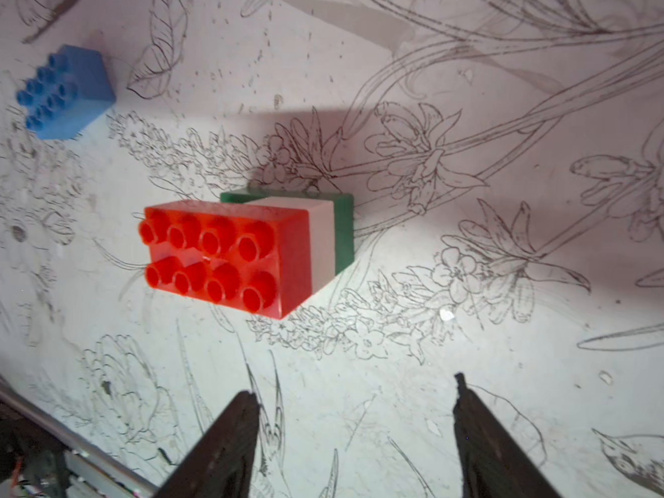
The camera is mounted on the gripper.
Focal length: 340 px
My fingers vs the blue brick located at 66,96: how far apart, left to right?
1: 16.8 cm to the right 2: 16.8 cm to the left

2

teleop check: sideways distance from claw to the long green brick located at 343,201? (Unit: centimeters)

0.6 cm to the left

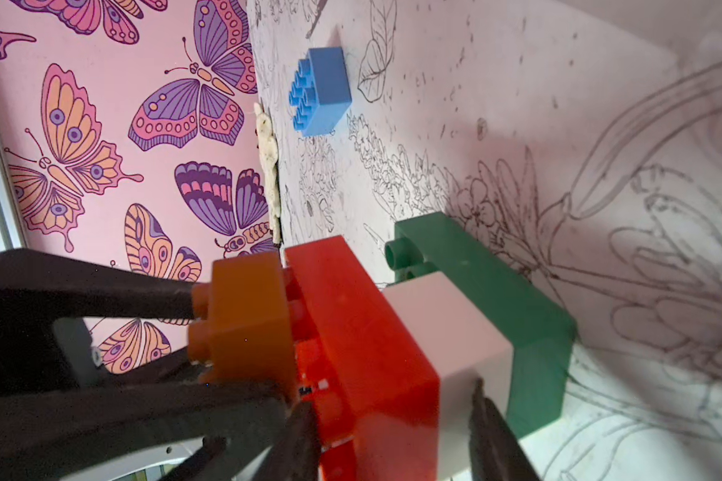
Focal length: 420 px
My fingers vs the blue brick located at 319,92: how far apart, left to right?
1: 4.3 cm to the left 2: 4.3 cm to the right

1

teleop check: sideways distance from claw to the long green brick located at 431,246? (Unit: centimeters)

1.1 cm to the right

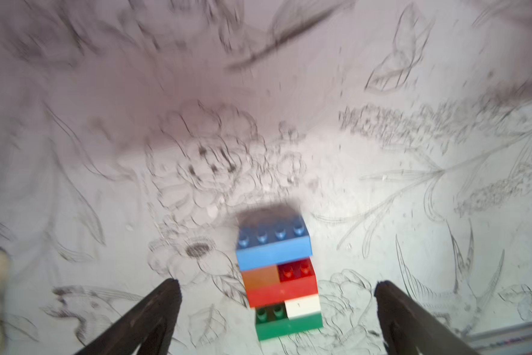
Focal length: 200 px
My fingers vs the green brick located at 273,325: how far apart, left to right? (Unit: centimeters)

0.5 cm to the left

teleop check: sideways distance from claw to the blue brick located at 275,244? (Unit: centimeters)

0.4 cm to the left

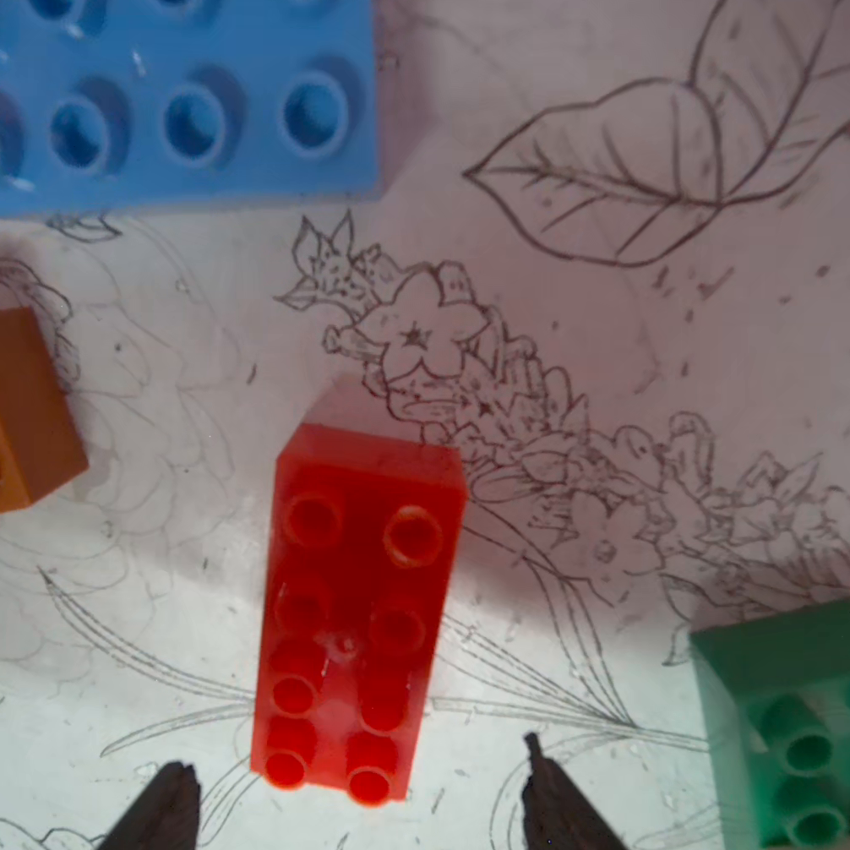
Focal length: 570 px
My fingers vs the green brick located at 819,687: how far apart, left to right?
1: 7.8 cm to the right 2: 7.8 cm to the left

1

